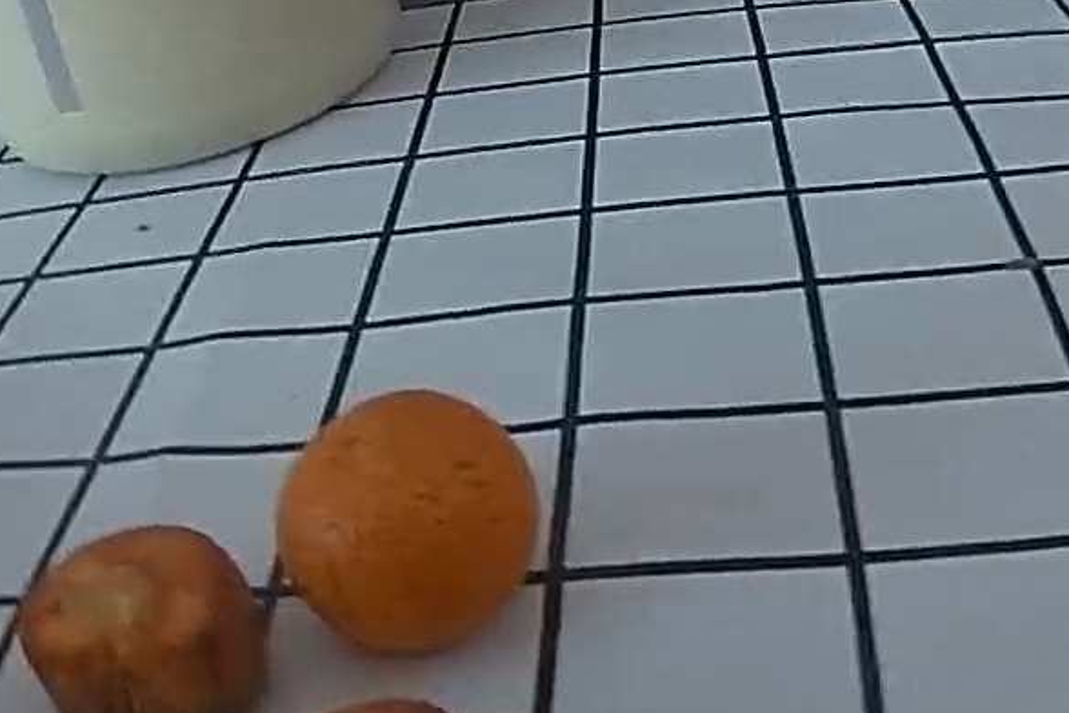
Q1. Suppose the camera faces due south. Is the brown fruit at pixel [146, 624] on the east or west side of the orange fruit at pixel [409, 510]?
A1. East

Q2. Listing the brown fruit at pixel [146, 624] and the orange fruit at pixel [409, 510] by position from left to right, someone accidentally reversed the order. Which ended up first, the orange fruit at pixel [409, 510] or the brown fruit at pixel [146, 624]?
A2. The orange fruit

